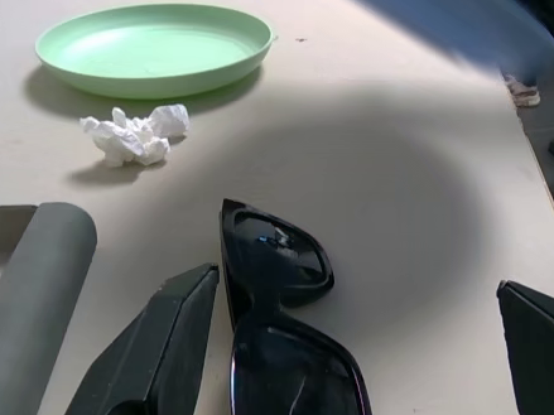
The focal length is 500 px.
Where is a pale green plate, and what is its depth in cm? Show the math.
Location: (155, 51)
Endpoints: (37, 51), (268, 51)
Size in the image = 268 - 37 = 231 px
True size ≈ 18.1 cm
Depth = focal length × true size / size in the image = 500 × 18.1 / 231 = 39.2 cm
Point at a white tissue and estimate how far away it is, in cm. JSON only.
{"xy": [135, 139], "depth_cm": 30.1}
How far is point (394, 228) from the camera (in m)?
0.270
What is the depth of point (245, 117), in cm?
36.4
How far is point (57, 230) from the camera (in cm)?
22.2
